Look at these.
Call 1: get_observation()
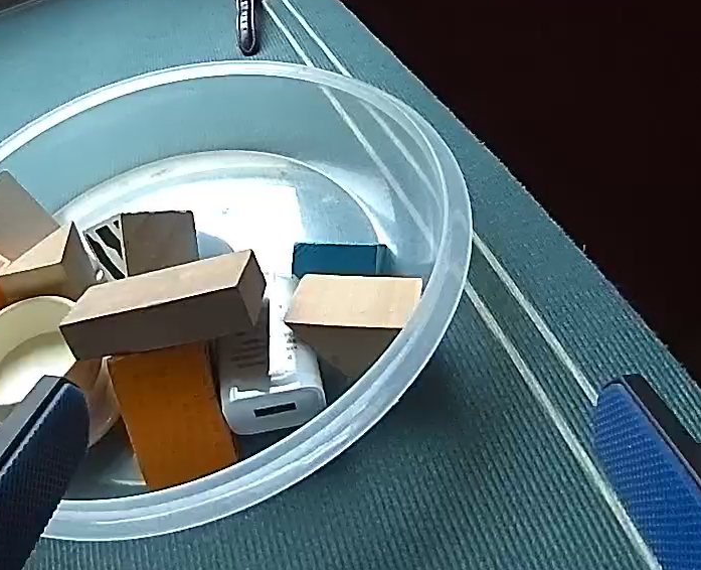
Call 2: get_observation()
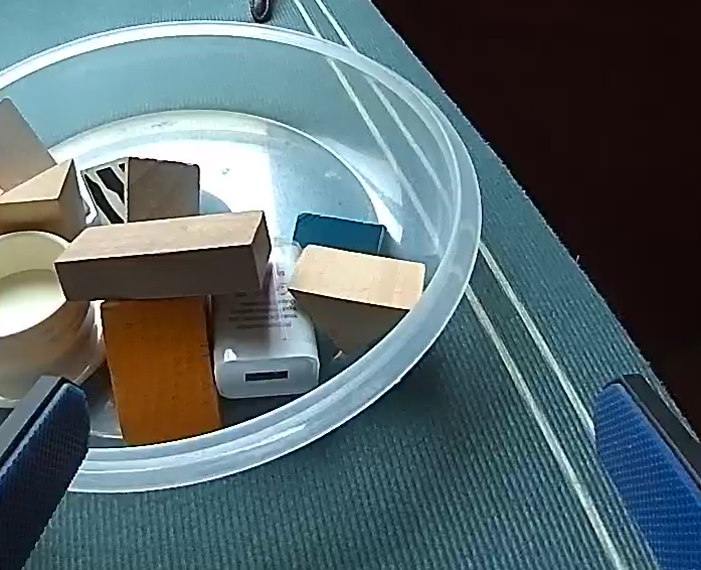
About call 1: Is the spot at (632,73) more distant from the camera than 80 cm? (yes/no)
No
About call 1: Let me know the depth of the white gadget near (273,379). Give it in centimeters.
17.8 cm
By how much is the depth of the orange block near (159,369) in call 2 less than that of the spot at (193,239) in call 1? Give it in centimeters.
4.9 cm
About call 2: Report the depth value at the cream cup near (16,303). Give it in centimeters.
18.9 cm
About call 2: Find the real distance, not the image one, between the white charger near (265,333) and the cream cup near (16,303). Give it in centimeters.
8.9 cm
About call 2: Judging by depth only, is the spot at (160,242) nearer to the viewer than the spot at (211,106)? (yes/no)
Yes
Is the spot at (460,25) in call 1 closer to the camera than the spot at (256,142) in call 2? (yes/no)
No
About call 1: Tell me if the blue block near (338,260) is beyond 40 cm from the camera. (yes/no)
No
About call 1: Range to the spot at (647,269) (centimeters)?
79.5 cm
